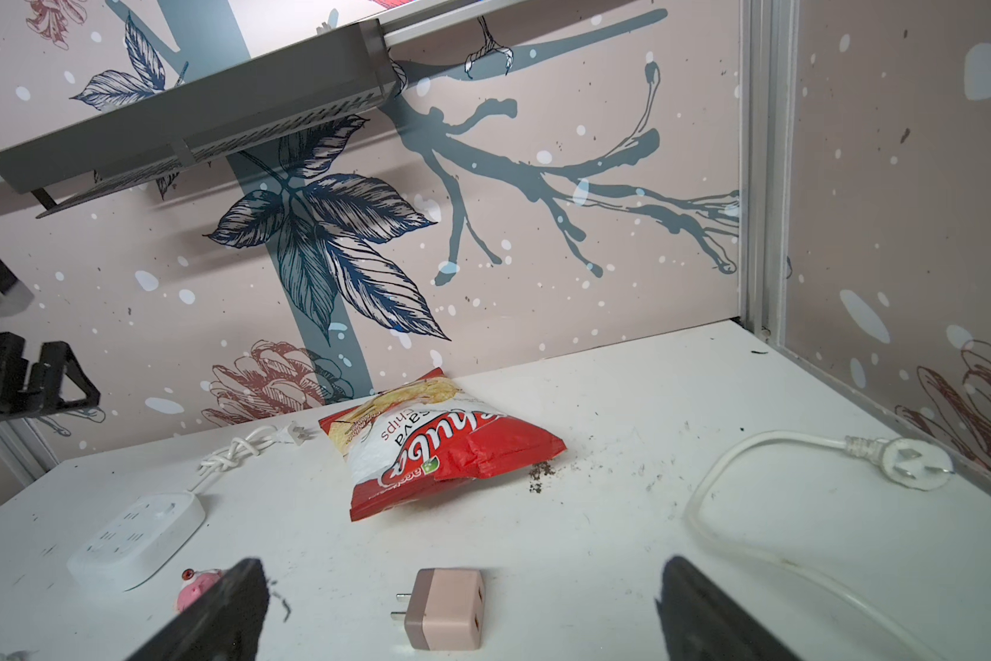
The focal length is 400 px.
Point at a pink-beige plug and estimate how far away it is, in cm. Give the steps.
Position in the image: (443, 614)
Endpoints: (407, 608), (483, 610)
Size in pixels = sqrt((483 - 407)**2 + (610 - 608)**2) = 76 px
True size ~ 5.0 cm
Distance = focal length * true size / size in pixels = 400 * 5.0 / 76 = 26.3 cm
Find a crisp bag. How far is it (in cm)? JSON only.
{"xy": [423, 439], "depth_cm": 36.7}
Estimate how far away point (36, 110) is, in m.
0.525
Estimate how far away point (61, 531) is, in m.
0.504
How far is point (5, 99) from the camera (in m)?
0.521
